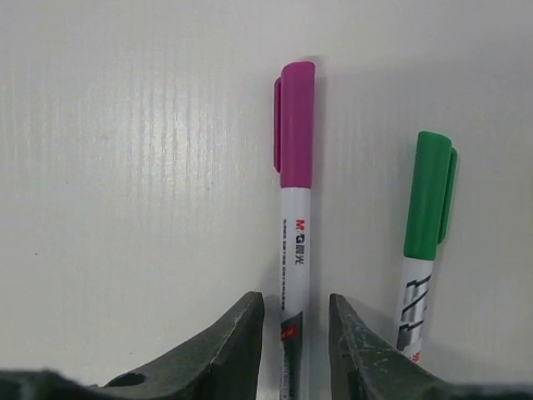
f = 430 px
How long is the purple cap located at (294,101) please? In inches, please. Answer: 1.6in
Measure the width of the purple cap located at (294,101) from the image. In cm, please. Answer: 1.4cm
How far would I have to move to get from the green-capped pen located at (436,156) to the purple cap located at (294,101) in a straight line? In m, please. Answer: 0.051m
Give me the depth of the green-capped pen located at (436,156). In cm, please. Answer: 13.9cm
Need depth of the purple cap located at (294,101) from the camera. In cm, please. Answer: 14.3cm
